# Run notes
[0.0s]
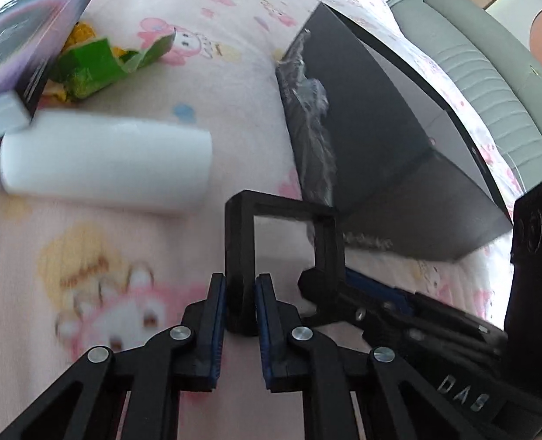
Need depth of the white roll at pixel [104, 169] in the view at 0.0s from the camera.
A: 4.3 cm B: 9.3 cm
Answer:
B
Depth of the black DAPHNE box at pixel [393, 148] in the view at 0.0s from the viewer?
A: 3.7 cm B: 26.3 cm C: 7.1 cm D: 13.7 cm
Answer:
D
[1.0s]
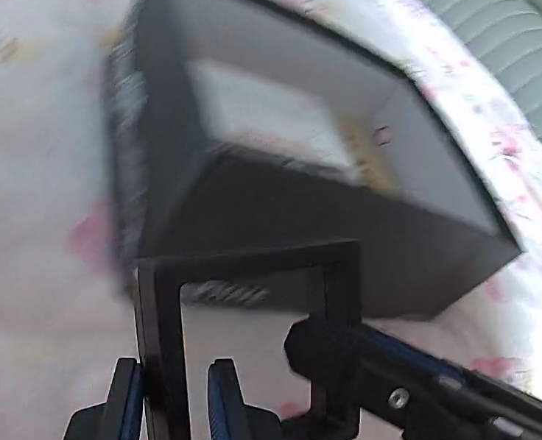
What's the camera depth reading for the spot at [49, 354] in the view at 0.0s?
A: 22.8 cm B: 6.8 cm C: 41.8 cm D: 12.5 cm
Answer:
B
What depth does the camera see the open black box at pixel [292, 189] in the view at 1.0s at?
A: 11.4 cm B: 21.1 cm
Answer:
B
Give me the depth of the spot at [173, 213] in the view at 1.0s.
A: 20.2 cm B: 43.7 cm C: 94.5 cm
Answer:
A
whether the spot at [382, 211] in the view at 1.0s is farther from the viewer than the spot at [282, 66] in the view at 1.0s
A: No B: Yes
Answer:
A
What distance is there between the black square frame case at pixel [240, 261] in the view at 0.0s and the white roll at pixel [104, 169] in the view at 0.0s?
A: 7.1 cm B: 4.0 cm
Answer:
A
